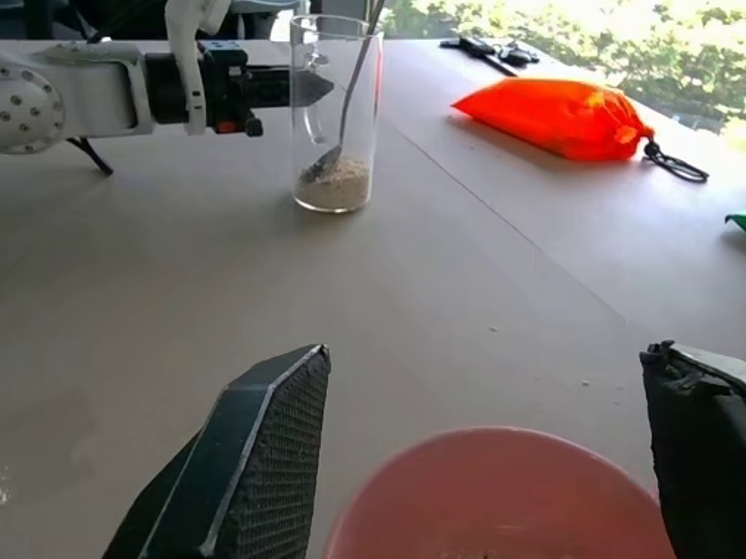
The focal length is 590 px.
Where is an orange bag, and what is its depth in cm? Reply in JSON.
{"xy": [576, 119], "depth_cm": 57.1}
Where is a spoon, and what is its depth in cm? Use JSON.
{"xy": [320, 168], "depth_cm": 41.2}
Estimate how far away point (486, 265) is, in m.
0.424
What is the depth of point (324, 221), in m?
0.435
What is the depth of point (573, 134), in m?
0.573
